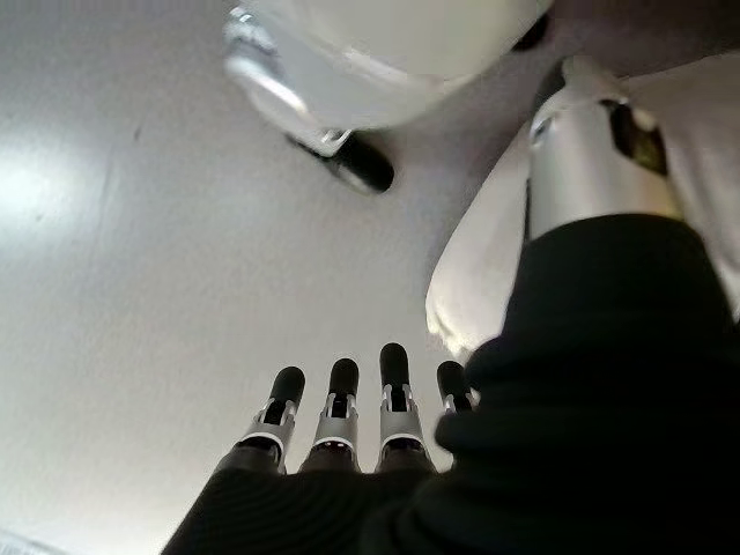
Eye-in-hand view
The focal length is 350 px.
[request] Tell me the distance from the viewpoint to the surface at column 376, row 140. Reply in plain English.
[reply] Relative to the camera, the surface at column 376, row 140 sits at a depth of 37.3 centimetres.
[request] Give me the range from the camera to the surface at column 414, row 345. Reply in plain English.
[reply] From the viewpoint of this photo, the surface at column 414, row 345 is 41.0 centimetres away.
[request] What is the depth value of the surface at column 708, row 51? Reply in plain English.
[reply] In camera coordinates, the surface at column 708, row 51 has a depth of 36.5 centimetres.
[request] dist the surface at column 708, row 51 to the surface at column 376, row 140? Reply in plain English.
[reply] The segment joining the surface at column 708, row 51 and the surface at column 376, row 140 has a length of 35.8 centimetres.
